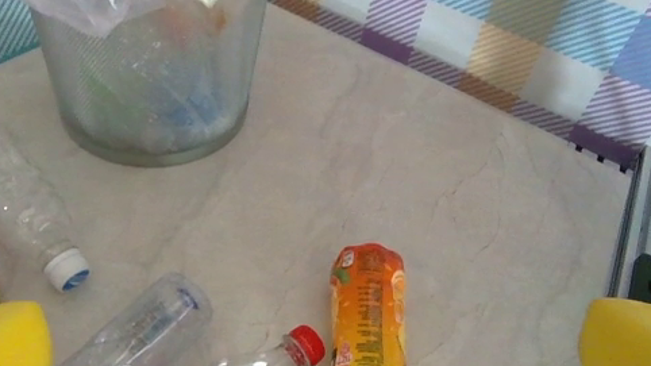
### Which way is the white cap seen at (x=66, y=269), left or right of the gripper jaws?
Options: right | left
left

### How far must the end effector move forward until its tips are level with the white cap seen at (x=66, y=269)?
Options: 26.2cm | 17.7cm
26.2cm

